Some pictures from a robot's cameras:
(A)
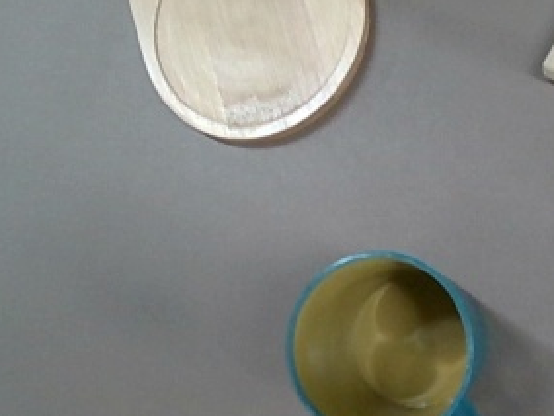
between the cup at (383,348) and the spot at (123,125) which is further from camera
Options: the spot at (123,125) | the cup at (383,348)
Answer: the spot at (123,125)
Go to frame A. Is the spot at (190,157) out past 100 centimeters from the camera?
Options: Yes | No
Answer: No
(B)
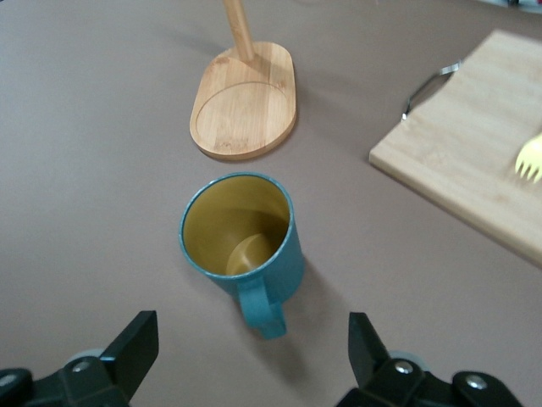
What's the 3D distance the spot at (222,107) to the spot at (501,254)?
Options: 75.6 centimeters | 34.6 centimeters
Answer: 34.6 centimeters
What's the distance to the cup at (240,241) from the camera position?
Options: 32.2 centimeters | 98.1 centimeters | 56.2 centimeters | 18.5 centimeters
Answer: 32.2 centimeters
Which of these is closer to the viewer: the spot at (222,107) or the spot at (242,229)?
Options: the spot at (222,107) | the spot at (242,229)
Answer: the spot at (242,229)
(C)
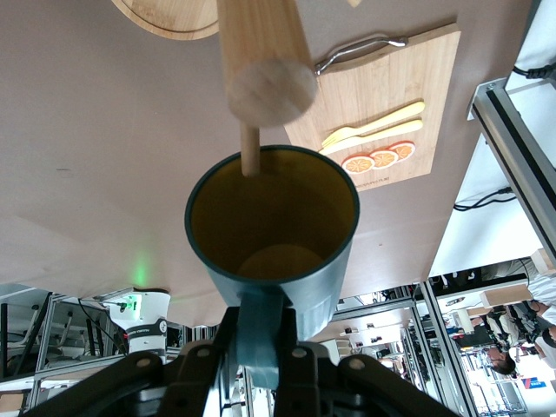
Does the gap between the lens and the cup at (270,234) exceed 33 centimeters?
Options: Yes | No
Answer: No
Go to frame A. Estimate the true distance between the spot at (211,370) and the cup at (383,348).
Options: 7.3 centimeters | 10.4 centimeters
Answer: 10.4 centimeters
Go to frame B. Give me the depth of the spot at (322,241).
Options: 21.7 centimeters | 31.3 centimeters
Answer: 31.3 centimeters
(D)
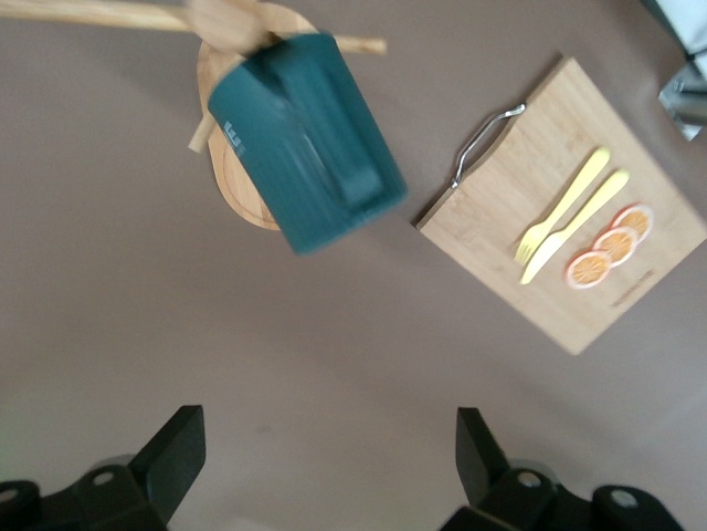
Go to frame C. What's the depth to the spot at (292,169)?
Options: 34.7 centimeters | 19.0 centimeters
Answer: 19.0 centimeters
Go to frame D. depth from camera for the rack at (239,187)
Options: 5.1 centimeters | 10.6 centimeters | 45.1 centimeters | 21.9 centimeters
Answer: 45.1 centimeters
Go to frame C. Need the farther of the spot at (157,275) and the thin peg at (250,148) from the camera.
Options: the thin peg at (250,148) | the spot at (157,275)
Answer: the spot at (157,275)
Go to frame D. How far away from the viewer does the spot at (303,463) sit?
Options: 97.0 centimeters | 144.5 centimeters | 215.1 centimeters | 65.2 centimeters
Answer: 65.2 centimeters
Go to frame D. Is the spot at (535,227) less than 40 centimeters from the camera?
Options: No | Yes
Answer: No
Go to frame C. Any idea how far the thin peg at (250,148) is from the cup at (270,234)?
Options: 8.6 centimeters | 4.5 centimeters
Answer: 8.6 centimeters
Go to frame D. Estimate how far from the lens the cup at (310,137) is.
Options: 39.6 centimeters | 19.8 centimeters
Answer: 19.8 centimeters
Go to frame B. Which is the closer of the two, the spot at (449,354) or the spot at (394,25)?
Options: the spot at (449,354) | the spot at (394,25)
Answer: the spot at (449,354)
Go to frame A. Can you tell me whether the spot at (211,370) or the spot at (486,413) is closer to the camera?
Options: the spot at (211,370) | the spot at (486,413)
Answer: the spot at (486,413)
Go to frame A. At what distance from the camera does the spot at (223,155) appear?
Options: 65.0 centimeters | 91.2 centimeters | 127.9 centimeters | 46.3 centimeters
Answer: 46.3 centimeters
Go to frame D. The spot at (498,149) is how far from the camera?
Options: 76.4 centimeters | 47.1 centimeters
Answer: 47.1 centimeters
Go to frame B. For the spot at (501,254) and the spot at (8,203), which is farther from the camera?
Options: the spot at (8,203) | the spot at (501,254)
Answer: the spot at (8,203)
